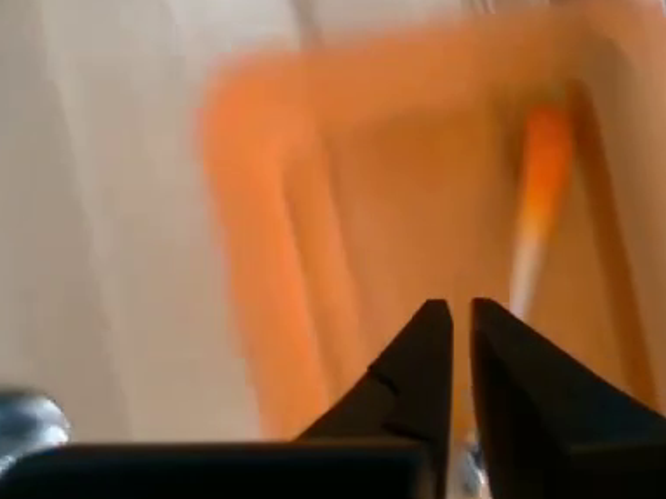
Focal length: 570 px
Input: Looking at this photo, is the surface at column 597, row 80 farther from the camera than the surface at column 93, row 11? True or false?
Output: False.
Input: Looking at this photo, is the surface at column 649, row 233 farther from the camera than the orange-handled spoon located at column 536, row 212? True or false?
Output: False.
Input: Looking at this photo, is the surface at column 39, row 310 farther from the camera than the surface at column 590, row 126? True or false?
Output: True.
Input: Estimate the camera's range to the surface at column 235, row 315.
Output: Roughly 21.2 cm.
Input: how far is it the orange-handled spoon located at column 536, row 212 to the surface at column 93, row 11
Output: Looks like 17.7 cm.
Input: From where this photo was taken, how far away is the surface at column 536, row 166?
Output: The surface at column 536, row 166 sits about 19.8 cm away.
